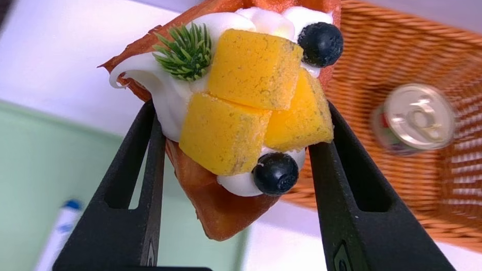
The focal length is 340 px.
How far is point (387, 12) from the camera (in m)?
0.309
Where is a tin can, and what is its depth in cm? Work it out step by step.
Pixel: (414, 117)
Edges: (406, 85), (420, 151)
Span in the image = √((420 - 406)² + (151 - 85)²) = 67 px
Actual span ≈ 6.3 cm
Depth = focal length × actual span / span in the image = 340 × 6.3 / 67 = 32.0 cm
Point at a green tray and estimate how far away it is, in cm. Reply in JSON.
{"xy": [33, 160], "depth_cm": 31.3}
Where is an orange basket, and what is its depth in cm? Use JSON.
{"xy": [462, 184], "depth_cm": 30.6}
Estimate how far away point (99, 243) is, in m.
0.076
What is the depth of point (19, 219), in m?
0.293
